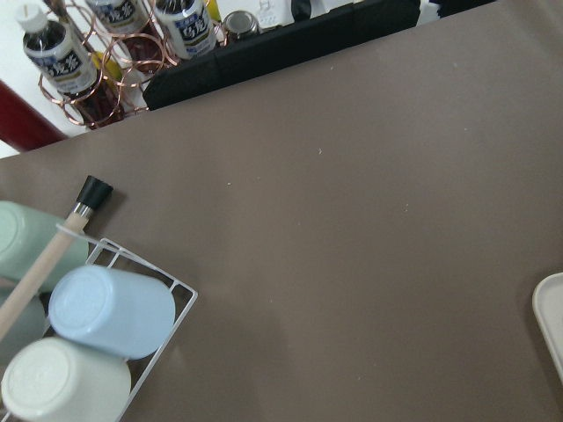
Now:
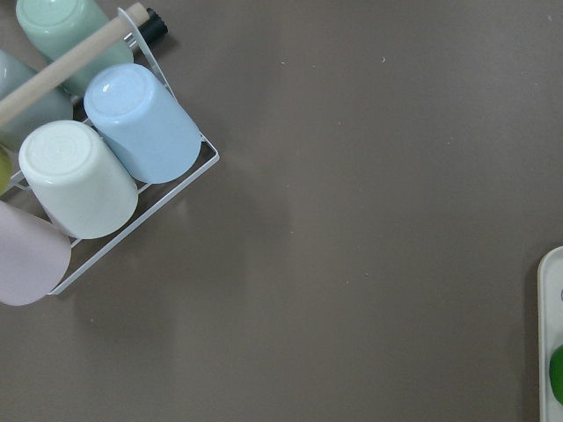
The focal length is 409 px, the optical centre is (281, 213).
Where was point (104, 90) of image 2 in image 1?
[65, 302]
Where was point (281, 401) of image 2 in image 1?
out of view
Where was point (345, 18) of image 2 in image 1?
[273, 124]
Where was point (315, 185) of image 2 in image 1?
[295, 291]
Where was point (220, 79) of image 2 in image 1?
[176, 217]
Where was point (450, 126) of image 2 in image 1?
[402, 193]
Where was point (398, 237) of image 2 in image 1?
[390, 318]
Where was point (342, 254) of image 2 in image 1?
[343, 352]
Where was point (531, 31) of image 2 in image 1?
[444, 81]
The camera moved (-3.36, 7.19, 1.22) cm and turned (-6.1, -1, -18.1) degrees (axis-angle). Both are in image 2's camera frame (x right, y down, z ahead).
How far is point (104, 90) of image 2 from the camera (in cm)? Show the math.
Match in image 1: (65, 302)
Lens distortion: small
With the camera's turn undone = (65, 302) rotated by (6.1, 1, 18.1) degrees = (66, 189)
Disparity in y = 189 − 90 = 99 px
Pixels from centre = 189 − 213 = -24 px
Depth = (focal length × move down − pixels from centre × move ahead) ÷ disparity = (409 × 7.19 − (-24) × 1.22) ÷ 99 = (2940.71 − (-29.28)) ÷ 99 = 2969.99 ÷ 99 = 30.0 cm
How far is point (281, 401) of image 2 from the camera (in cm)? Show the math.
Match in image 1: out of view, so can't triangulate
Depth ≈ 40.4 cm
